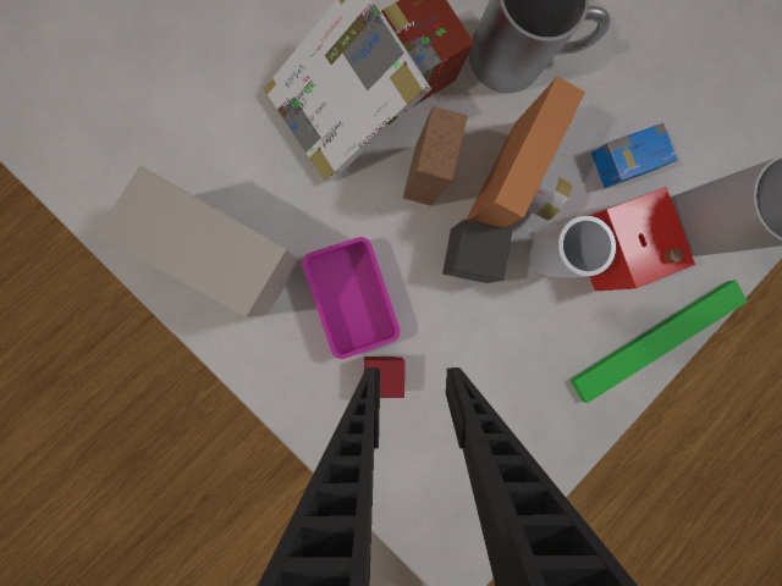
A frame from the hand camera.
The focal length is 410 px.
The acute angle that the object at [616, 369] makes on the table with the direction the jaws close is 30°.
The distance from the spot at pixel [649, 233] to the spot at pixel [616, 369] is 13.4 centimetres.
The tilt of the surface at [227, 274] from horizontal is 0°.
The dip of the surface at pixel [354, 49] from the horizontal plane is 36°.
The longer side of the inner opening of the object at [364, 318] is 9.0 centimetres.
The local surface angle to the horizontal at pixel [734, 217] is 89°.
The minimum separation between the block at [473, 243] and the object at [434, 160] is 2.9 centimetres.
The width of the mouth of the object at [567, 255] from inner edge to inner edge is 4.2 centimetres.
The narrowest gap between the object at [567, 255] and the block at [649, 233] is 1.2 centimetres.
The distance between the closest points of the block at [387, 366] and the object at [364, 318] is 0.7 centimetres.
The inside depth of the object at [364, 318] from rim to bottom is 2.1 centimetres.
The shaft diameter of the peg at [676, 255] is 1.2 centimetres.
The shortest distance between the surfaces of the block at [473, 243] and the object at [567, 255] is 3.0 centimetres.
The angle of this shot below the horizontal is 83°.
